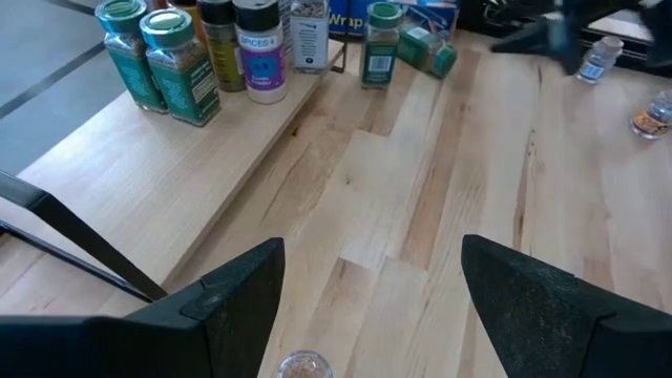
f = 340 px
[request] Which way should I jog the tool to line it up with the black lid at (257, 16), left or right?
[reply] Left
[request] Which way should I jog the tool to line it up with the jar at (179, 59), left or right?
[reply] Left
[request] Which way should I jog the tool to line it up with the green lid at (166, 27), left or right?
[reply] Left
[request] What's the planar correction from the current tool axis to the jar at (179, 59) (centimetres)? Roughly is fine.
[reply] Left 16 cm and up 6 cm
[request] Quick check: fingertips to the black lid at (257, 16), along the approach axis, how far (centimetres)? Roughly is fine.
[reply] 26 cm
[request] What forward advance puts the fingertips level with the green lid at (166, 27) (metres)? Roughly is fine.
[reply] 0.23 m
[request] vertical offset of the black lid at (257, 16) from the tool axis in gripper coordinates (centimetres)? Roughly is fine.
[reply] Up 10 cm
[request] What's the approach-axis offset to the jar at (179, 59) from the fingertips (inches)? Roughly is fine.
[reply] 9 in
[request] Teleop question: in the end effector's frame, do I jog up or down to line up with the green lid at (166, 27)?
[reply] Up
